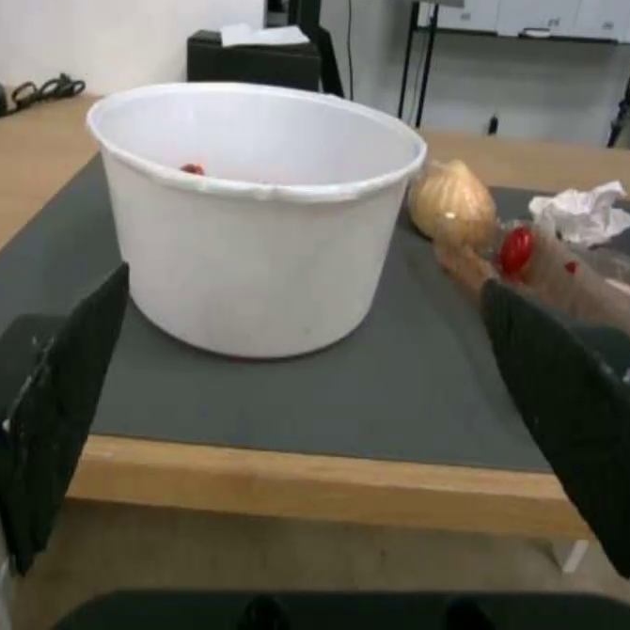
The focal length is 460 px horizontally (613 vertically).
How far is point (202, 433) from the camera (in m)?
0.239
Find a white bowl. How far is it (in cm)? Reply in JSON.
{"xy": [257, 255], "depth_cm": 24.9}
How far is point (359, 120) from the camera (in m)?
0.378
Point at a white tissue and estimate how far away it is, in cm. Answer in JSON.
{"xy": [583, 217], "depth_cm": 43.3}
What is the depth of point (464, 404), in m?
0.267
